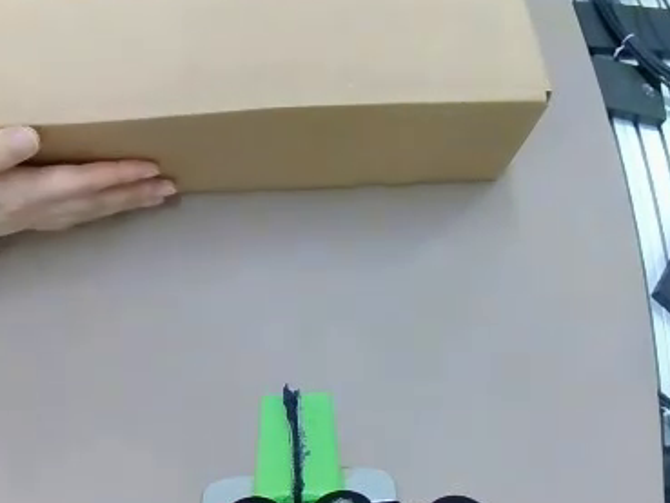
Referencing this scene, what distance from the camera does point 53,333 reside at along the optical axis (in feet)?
1.24

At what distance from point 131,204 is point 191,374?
0.11 m

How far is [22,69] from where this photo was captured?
0.31 metres

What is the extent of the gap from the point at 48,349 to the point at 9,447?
67 mm

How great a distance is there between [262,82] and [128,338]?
0.572 feet

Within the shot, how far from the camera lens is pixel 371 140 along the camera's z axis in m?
0.36

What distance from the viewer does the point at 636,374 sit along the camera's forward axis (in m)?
0.39

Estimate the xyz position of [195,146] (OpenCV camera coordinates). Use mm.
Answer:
(-75, -57, 345)

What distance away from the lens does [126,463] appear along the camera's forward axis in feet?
1.18

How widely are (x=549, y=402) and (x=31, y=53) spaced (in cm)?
36.3

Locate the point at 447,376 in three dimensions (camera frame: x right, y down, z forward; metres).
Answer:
(0.069, 0.075, 0.387)

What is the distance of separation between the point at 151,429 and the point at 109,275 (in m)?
0.10

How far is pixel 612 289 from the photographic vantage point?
0.41 metres

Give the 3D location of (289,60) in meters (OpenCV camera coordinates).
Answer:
(-0.022, -0.097, 0.325)

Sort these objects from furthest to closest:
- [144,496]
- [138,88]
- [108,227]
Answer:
1. [108,227]
2. [144,496]
3. [138,88]

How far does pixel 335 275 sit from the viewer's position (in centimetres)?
40.1

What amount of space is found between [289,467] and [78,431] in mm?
287

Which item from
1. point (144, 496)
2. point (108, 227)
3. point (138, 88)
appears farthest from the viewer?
point (108, 227)

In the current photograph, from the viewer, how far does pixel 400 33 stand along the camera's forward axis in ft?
1.10

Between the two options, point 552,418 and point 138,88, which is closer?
point 138,88

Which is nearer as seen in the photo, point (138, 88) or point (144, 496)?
point (138, 88)

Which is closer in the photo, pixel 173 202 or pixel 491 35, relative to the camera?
pixel 491 35

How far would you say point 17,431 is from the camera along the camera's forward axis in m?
0.36
